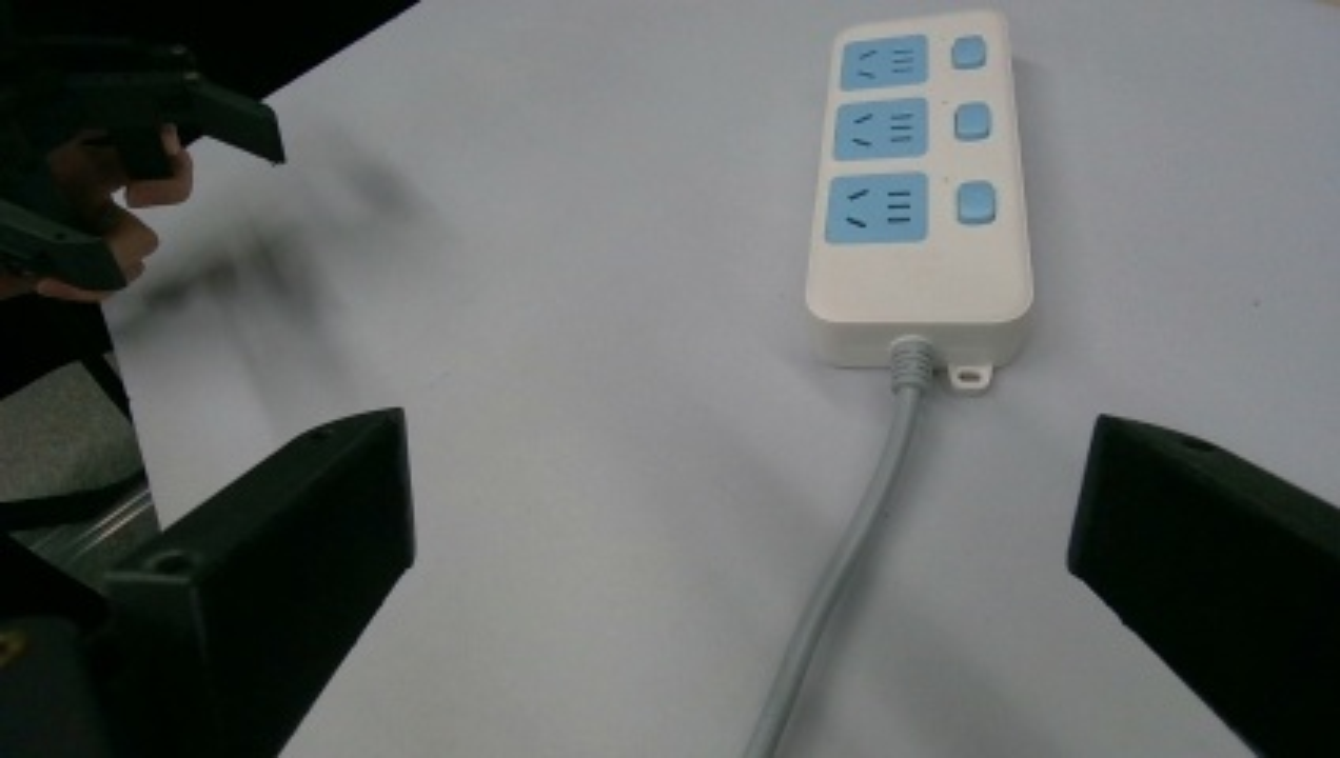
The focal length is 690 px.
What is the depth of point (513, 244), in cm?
33.0
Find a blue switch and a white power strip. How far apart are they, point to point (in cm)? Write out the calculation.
Blue switch: pixel (974, 191), depth ≈ 23.4 cm
White power strip: pixel (918, 244), depth ≈ 23.0 cm
Offset in the image plane ≈ 2.9 cm
Depth offset = 23.4 - 23.0 = 0.4 cm
Total distance = √(offset in the image plane² + depth offset²) = √(2.9² + 0.4²) = 2.9 cm
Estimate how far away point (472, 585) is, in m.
0.240
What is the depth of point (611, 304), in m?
0.292
